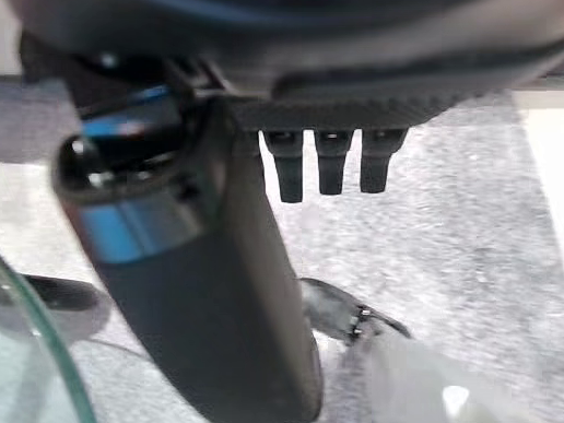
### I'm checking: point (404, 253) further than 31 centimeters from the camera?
yes

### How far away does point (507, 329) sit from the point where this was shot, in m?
0.456

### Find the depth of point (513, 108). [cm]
55.9

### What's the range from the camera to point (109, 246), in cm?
6.0

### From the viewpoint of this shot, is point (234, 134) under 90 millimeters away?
yes

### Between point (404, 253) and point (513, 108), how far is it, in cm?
32.6

